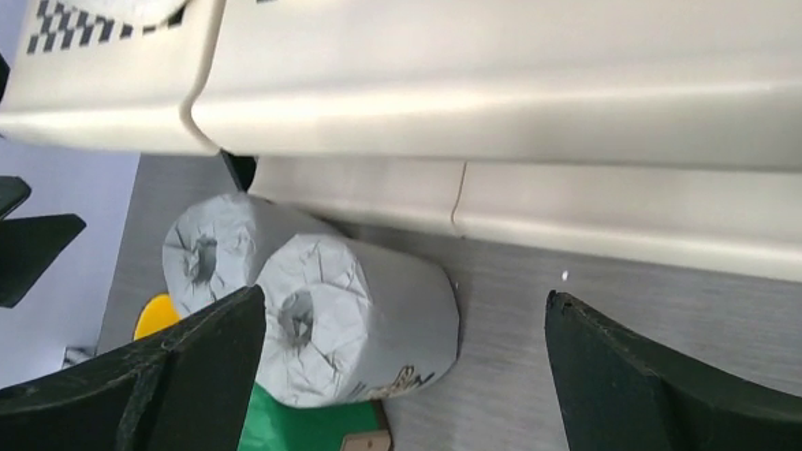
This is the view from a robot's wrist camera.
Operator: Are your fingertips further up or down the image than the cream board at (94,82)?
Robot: Down.
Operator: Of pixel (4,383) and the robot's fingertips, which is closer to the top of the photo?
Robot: The robot's fingertips.
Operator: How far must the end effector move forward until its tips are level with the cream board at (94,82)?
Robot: 5.9 in.
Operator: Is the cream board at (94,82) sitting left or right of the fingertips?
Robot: Left.
